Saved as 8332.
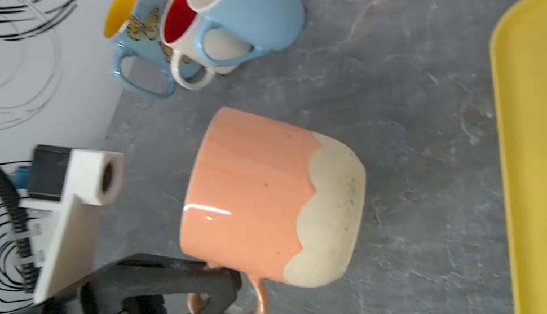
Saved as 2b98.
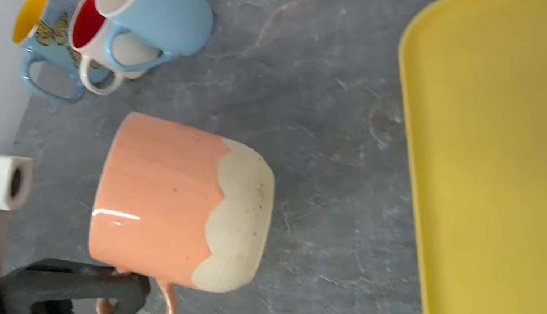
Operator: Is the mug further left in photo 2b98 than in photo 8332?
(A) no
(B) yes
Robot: B
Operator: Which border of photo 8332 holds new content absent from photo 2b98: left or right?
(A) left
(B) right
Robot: A
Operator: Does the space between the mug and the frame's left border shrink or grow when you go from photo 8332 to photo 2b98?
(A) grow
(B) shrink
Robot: B
